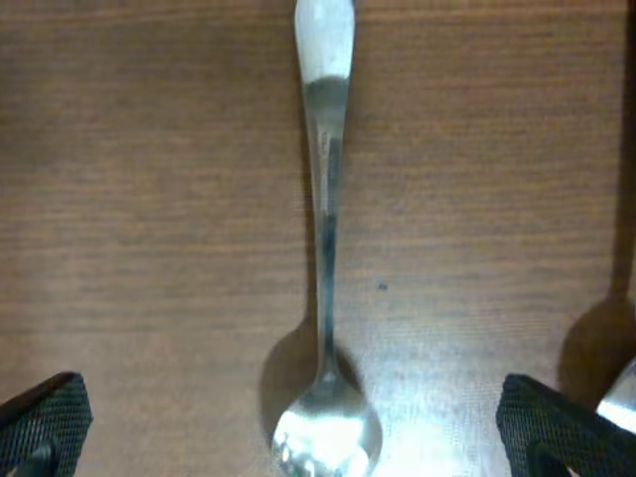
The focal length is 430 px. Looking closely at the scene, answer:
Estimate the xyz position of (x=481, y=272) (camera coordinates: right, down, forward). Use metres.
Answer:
(0.060, 0.012, 0.162)

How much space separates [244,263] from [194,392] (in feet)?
0.18

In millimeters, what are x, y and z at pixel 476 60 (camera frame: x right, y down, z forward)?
(53, -59, 146)

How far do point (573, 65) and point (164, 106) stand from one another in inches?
5.43

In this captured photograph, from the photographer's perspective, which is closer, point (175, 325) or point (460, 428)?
point (175, 325)

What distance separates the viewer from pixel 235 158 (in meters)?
0.14

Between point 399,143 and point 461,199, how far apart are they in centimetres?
3.0

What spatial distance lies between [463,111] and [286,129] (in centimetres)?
6.0

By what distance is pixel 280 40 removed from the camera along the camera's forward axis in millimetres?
139

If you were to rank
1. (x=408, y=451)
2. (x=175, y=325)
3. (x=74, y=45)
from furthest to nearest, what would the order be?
(x=408, y=451) → (x=175, y=325) → (x=74, y=45)

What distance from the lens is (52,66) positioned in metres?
0.13

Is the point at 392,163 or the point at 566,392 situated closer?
the point at 392,163

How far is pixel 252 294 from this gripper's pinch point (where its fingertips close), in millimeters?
64

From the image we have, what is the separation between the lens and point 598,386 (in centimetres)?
17.9

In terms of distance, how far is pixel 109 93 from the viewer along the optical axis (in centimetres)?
13.6

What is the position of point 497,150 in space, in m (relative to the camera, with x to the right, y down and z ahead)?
(0.062, -0.031, 0.153)

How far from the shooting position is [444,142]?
15.1 centimetres

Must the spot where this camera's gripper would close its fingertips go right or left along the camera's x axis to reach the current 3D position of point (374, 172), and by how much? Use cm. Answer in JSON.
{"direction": "right", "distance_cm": 2.6}

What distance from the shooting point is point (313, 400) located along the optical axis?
15.8 centimetres

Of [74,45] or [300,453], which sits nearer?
[74,45]

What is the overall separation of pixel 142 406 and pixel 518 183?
161 millimetres

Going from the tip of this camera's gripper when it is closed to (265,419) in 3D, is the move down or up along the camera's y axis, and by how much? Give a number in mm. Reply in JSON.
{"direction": "down", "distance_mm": 35}

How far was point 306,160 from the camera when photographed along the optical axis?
0.15m

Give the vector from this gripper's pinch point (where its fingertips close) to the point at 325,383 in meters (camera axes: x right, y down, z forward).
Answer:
(0.009, 0.019, 0.064)

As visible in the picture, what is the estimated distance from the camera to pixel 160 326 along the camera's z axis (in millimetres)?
153

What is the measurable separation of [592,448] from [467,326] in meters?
0.10

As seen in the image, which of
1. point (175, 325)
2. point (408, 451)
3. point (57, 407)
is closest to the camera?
point (57, 407)
